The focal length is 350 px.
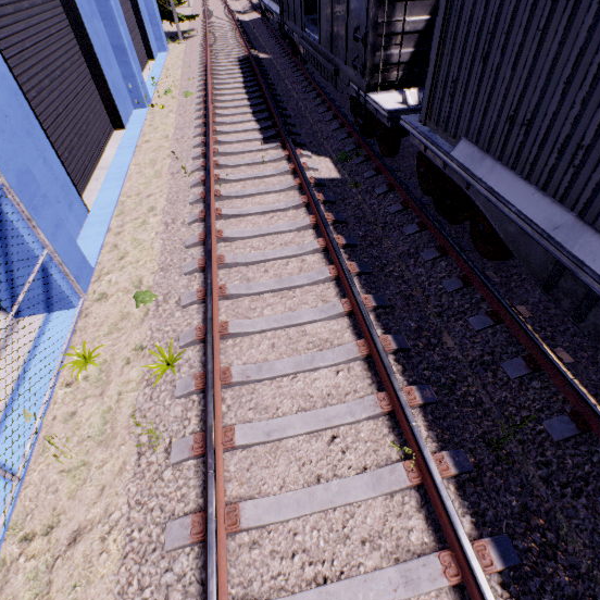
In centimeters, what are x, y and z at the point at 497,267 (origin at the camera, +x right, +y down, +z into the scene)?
(322, -53, 555)

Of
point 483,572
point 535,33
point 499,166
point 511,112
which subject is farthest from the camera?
point 499,166

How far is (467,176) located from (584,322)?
2.42 metres

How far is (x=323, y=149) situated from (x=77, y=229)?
6184 millimetres

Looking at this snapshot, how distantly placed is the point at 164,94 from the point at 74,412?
43.3 feet

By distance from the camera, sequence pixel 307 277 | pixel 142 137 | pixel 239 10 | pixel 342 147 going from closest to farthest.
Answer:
pixel 307 277 → pixel 342 147 → pixel 142 137 → pixel 239 10

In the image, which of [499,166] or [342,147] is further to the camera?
[342,147]

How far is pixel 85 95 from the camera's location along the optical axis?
922 centimetres

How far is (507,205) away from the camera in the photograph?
4190mm

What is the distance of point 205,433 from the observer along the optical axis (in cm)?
390

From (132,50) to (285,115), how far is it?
19.1 ft

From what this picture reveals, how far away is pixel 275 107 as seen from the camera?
10676 millimetres

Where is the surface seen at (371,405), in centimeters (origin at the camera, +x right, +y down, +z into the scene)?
(82, 120, 401)

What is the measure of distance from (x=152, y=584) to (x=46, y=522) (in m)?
1.34

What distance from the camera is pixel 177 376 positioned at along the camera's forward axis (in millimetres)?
4594

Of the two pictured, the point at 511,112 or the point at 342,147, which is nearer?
the point at 511,112

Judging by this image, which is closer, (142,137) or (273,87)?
(142,137)

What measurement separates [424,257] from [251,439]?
159 inches

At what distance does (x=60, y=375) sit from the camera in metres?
4.82

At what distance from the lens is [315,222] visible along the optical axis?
6.55 metres

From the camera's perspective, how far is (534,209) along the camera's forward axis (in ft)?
12.8

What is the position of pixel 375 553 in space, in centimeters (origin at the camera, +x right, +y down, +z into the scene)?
(68, 226, 319)

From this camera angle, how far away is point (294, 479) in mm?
3653
